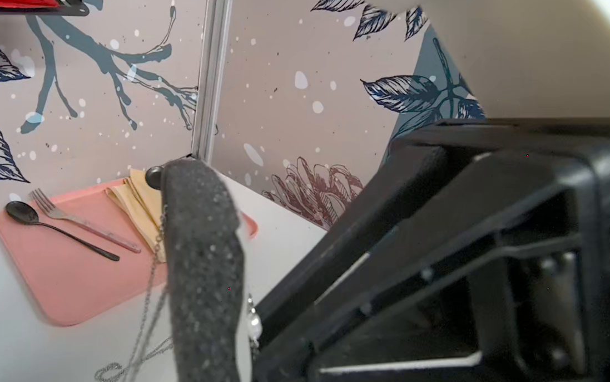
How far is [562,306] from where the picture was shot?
9.2 cm

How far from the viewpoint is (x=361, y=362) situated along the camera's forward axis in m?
0.100

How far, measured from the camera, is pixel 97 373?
0.383m

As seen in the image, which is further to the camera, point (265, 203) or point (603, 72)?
point (265, 203)

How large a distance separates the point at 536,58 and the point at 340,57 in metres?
0.662

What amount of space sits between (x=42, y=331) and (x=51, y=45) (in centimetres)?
39.9

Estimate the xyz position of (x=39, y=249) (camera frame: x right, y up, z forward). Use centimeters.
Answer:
(-39.9, -8.2, 49.4)

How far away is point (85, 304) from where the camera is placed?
0.448m

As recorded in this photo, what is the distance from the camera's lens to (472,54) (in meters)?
0.118

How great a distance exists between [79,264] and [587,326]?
569 millimetres

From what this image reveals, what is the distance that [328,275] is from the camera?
108 mm

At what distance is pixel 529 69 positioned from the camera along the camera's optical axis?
10.8cm

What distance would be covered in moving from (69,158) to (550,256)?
71.3cm

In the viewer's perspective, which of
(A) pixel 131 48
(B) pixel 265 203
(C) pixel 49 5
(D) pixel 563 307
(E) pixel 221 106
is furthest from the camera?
(E) pixel 221 106

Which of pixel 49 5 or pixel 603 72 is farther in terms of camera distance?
pixel 49 5

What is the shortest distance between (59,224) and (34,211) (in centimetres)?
4.6

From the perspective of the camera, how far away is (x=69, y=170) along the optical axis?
62.1 centimetres

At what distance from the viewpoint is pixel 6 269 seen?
17.81 inches

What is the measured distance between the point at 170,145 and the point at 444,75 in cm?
57.4

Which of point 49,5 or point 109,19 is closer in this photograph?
point 49,5

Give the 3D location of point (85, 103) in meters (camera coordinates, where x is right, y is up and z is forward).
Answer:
(-0.392, 0.146, 0.610)

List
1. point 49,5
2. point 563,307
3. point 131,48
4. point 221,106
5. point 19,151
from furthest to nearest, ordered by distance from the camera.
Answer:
point 221,106
point 131,48
point 19,151
point 49,5
point 563,307

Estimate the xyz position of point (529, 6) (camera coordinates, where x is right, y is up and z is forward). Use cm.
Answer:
(4.8, 3.8, 9.6)
